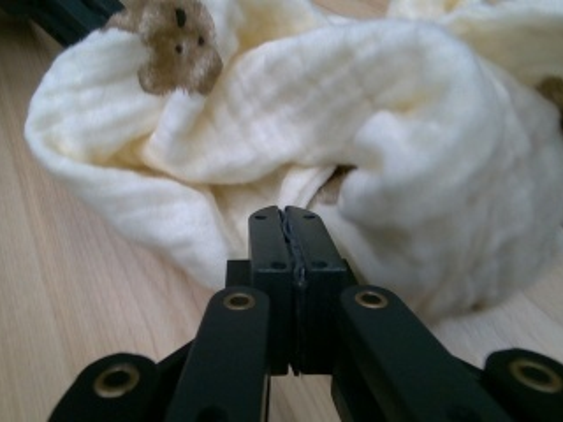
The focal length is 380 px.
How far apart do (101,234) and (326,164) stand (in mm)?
87

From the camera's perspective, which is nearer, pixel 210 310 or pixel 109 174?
pixel 210 310

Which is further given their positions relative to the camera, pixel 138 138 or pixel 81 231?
pixel 81 231

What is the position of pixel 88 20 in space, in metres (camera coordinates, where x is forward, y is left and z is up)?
(0.149, 0.079, 0.078)

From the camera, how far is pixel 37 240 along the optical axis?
14.0 centimetres

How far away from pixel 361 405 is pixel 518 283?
0.063 m

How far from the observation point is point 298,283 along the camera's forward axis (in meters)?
0.076

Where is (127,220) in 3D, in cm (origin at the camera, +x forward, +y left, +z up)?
(11.1, 4.6, -0.3)

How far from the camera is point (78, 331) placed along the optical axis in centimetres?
12.3

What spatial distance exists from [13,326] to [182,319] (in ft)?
0.200

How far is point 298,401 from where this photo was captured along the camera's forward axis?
0.111 meters

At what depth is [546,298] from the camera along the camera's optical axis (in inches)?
4.54

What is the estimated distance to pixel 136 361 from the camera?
5.7cm

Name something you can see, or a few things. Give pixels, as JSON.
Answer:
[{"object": "cloth", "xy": [421, 132]}]

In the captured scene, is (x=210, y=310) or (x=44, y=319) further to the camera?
(x=44, y=319)

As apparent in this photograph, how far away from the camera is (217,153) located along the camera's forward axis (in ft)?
0.374

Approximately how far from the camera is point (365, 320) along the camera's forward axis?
6.4 cm

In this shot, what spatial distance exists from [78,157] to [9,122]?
3.53 inches
